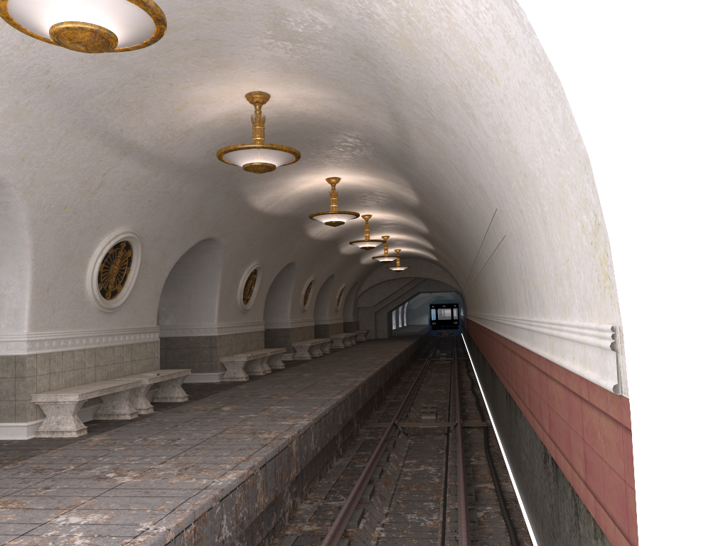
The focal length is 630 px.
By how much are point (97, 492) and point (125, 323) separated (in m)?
5.05

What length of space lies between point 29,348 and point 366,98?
4.88m

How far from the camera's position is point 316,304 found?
25.3m

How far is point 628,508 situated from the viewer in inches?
93.8

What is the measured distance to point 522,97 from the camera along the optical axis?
3.04 meters

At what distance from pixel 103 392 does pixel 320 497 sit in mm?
3039

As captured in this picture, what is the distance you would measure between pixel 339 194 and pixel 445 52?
33.3ft

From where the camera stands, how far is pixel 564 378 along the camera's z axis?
3666 mm

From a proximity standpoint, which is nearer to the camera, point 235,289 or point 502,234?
point 502,234

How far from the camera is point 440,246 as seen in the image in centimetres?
1919

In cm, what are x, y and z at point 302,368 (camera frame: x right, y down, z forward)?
(-155, 241, 1590)

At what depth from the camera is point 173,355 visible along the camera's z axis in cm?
1341

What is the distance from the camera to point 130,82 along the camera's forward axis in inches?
258

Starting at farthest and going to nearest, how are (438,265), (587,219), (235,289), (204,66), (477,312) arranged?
(438,265)
(477,312)
(235,289)
(204,66)
(587,219)

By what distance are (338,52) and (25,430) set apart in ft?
18.2

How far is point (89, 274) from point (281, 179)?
4.29 metres

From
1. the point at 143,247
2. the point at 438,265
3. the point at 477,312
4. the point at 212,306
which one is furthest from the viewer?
the point at 438,265

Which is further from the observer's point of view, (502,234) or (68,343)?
(68,343)

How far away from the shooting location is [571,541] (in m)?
4.26

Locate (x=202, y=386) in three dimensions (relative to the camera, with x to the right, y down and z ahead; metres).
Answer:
(-3.18, 2.24, 12.46)

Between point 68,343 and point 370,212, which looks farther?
point 370,212

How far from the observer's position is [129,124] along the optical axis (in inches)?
289

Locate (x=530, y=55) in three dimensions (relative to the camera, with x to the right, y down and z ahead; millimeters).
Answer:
(692, -908, 2628)
